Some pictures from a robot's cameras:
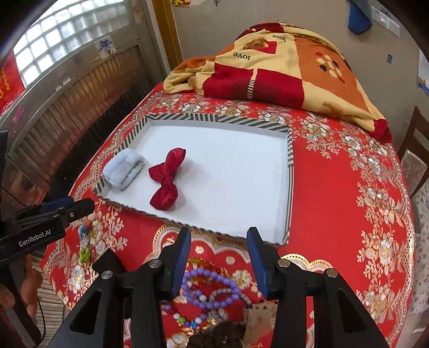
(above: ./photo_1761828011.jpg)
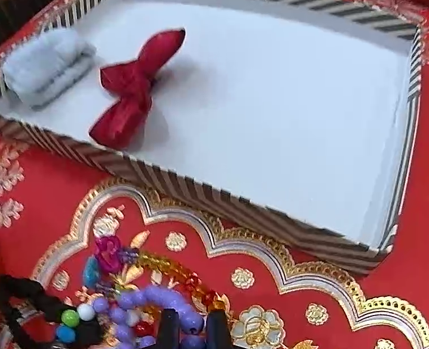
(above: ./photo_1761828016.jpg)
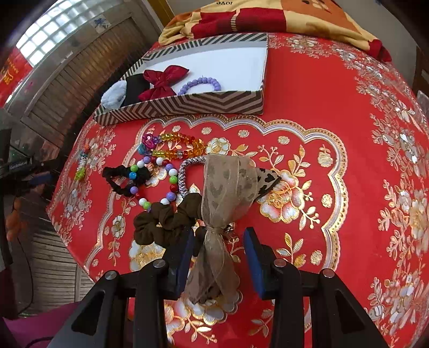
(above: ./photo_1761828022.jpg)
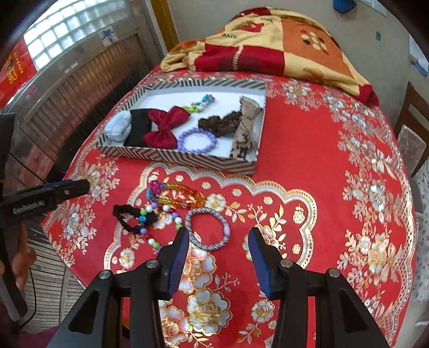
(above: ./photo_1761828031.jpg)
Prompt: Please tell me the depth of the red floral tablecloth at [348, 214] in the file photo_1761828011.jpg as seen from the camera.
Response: 21.9cm.

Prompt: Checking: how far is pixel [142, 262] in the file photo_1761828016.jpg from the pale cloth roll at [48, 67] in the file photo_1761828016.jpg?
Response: 19.6cm.

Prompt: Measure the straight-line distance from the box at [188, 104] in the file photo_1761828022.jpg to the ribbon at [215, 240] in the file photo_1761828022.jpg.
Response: 16.5cm.

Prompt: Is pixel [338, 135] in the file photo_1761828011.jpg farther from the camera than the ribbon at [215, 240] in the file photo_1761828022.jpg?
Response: Yes.

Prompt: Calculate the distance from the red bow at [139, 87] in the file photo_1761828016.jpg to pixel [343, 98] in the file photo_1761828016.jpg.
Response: 15.2cm.

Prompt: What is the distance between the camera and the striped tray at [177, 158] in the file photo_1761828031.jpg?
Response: 24.4cm.

